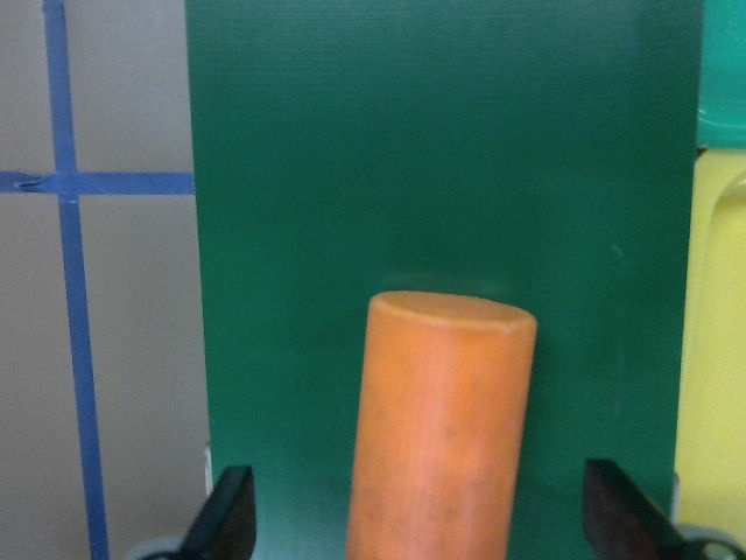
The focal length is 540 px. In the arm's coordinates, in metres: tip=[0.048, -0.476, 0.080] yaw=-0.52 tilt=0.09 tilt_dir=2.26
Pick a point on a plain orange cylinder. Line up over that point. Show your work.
Plain orange cylinder: at (447, 364)
Spot straight below the gripper: (415, 475)
Error right in the picture ≈ 0.008 m
Error up in the picture ≈ 0.038 m
Picture right, in the arm's axes = (cos(yaw), sin(yaw)) = (cos(-0.52), sin(-0.52)) = (0.868, -0.497)
Picture up, in the arm's axes = (-sin(yaw), cos(yaw)) = (0.497, 0.868)
Move = error right × picture right + error up × picture up = 0.008 × (0.868, -0.497) + 0.038 × (0.497, 0.868) = (0.026, 0.029) m
Goal = tip + move = (0.048, -0.476) + (0.026, 0.029) = (0.074, -0.447) m
Distance to move = √(0.026² + 0.029²) = 0.039 m
Lined up before moving (within 0.02 m)? 0.039 ≥ 0.02, so no
